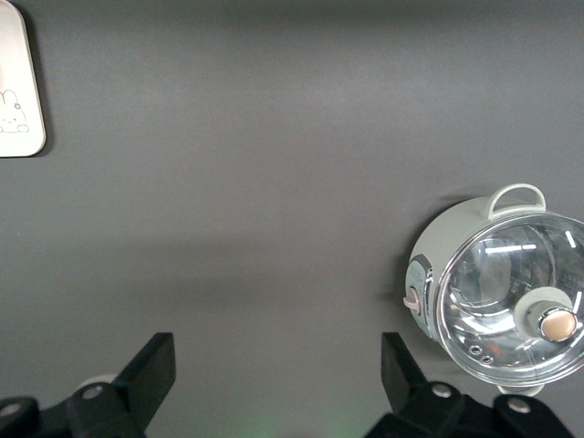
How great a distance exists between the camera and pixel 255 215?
56.3 cm

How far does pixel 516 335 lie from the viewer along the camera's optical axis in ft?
1.62

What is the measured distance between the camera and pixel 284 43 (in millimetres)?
506

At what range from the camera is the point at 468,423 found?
97mm

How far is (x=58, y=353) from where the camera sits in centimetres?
62.5

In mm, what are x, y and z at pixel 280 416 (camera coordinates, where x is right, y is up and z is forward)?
(-25, -361, 646)

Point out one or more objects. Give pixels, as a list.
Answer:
- glass lid (506, 292)

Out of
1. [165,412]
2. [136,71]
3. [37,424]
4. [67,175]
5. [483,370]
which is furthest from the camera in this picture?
[165,412]

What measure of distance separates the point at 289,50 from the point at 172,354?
1.516 feet

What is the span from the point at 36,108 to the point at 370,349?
25.84 inches

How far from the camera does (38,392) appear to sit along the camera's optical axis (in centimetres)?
64.2

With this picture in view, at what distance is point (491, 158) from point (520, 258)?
0.518 ft

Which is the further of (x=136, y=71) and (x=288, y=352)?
(x=288, y=352)

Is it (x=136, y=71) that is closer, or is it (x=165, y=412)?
(x=136, y=71)

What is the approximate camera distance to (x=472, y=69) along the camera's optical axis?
0.51 m

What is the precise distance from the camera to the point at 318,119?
0.53 meters

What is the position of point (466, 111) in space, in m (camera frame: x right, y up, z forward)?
(0.257, 0.162, 0.522)

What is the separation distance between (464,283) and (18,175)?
72.8cm
